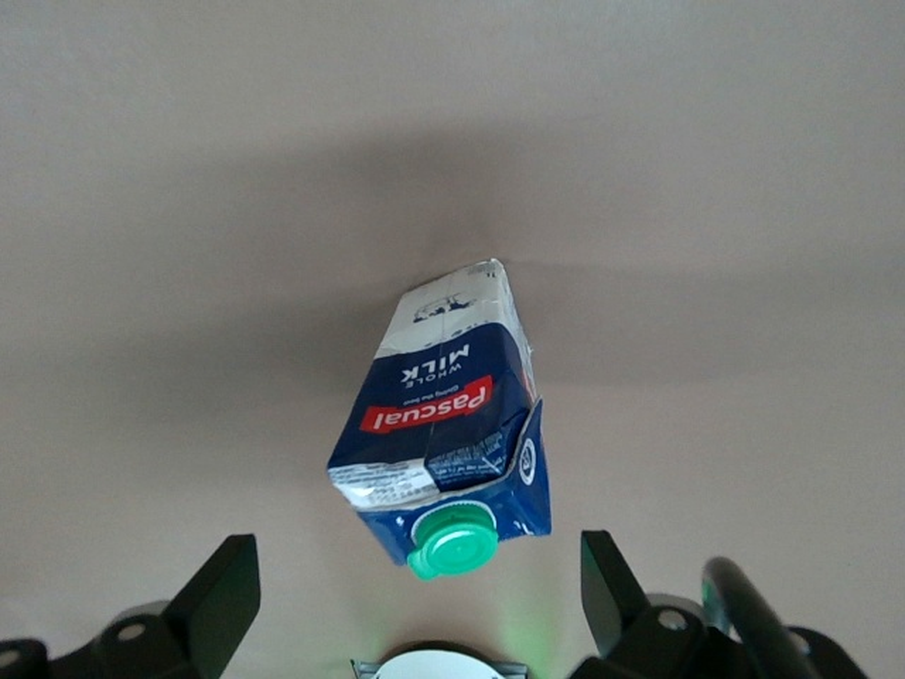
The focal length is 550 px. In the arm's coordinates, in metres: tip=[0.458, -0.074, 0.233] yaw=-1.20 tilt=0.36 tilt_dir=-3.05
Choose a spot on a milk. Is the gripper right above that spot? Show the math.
Milk: pixel (446, 432)
Going straight down, the gripper lands at: (436, 458)
Error right in the picture: about 0.002 m
Error up in the picture: about 0.002 m
Picture right, in the arm's axes = (cos(yaw), sin(yaw)) = (cos(-1.20), sin(-1.20)) = (0.362, -0.932)
Picture up, in the arm's axes = (-sin(yaw), cos(yaw)) = (0.932, 0.362)
Move = error right * picture right + error up * picture up = 0.002 * (0.362, -0.932) + 0.002 * (0.932, 0.362) = (0.003, -0.001) m
Target = tip + move = (0.458, -0.074) + (0.003, -0.001) = (0.461, -0.075) m
Length of the move = sqrt(0.003^2 + (-0.001)^2) = 0.003 m
Lined up (within 0.02 m)? 0.003 < 0.02, so yes
